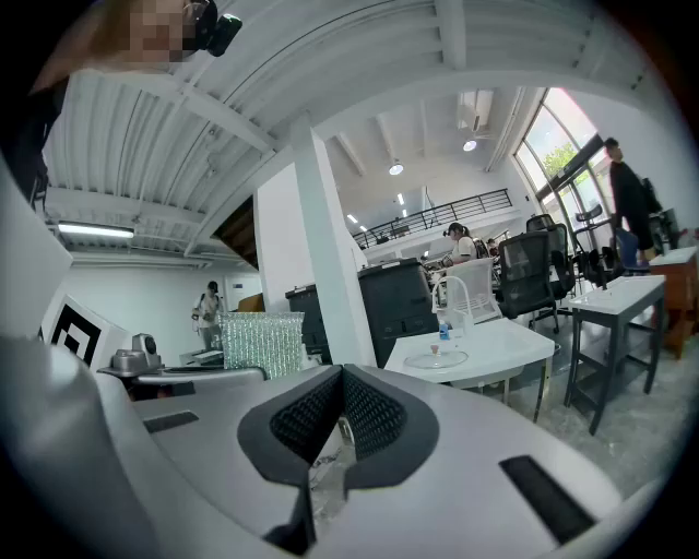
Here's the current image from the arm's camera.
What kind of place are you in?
I'm in a bright, high-ceilinged indoor workspace with tables and office chairs.

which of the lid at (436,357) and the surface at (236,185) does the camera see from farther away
surface at (236,185)

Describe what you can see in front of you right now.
Past my dark, textured gripper fingers is a bright room with white walls, a white beamed ceiling and a pale pillar. There are white-topped tables, black mesh office chairs, large dark cases and a shiny, sparkly green-silver item. A few people are around the room, and a railed upper level is visible at the back.

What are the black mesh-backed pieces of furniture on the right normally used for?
Sitting on, usually at a desk.

